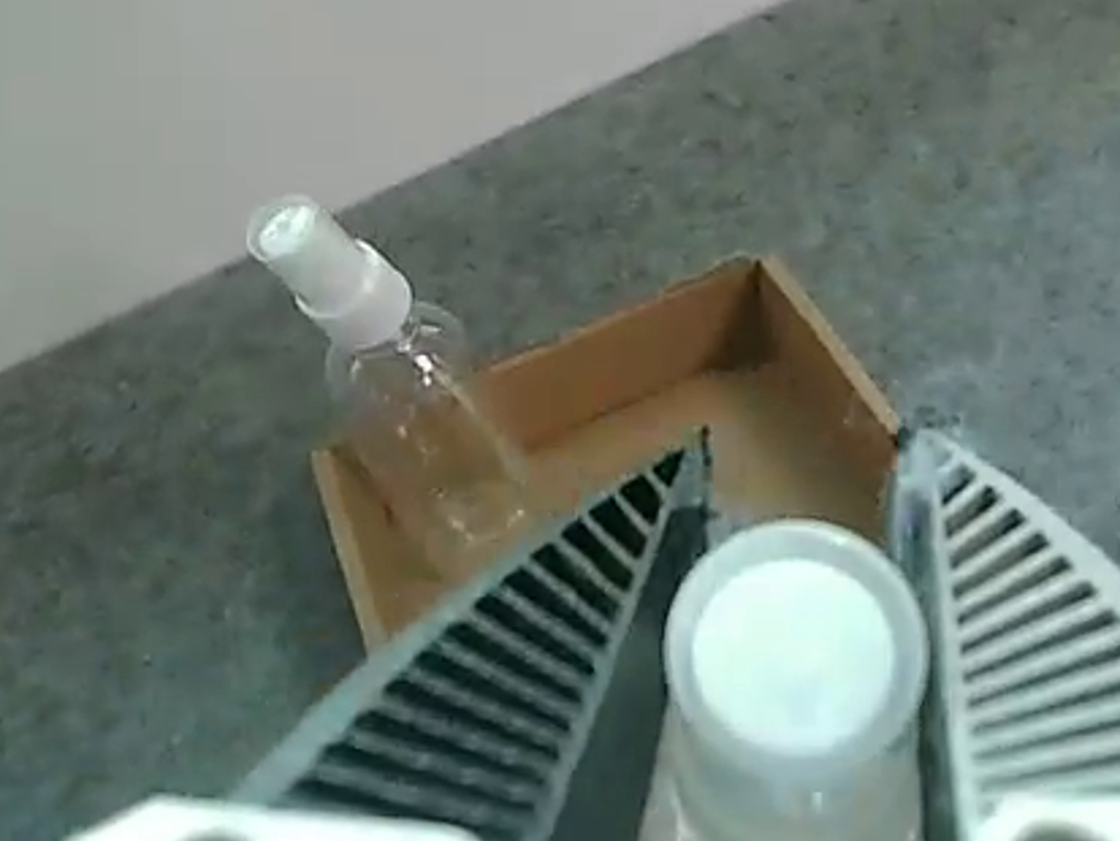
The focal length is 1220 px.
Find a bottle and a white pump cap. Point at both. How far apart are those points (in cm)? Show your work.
Bottle: at (440, 467), depth: about 34.5 cm
White pump cap: at (345, 286), depth: about 27.8 cm
Offset in the image plane: about 5.1 cm
Depth offset = 34.5 - 27.8 = 6.7 cm
Straight-line distance = sqrt(offset in the image plane^2 + depth offset^2) = sqrt(5.1^2 + 6.7^2) = 8.4 cm
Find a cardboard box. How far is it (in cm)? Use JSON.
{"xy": [736, 354], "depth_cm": 40.6}
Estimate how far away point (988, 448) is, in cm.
38.2
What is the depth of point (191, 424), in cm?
41.6
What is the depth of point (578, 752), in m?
0.092
